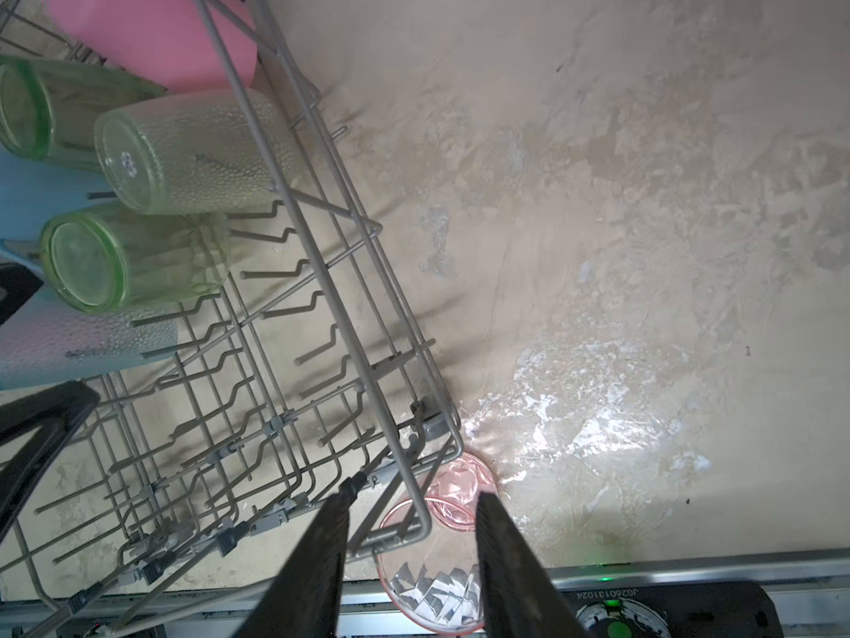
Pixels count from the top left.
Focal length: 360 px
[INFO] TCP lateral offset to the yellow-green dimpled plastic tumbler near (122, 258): Left 18.2 cm.
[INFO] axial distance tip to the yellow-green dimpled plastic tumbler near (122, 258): 16.0 cm.
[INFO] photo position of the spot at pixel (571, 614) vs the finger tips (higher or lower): Lower.
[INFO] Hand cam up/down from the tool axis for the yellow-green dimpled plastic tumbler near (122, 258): Up.
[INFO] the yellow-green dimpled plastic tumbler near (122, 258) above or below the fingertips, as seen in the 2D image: Above.
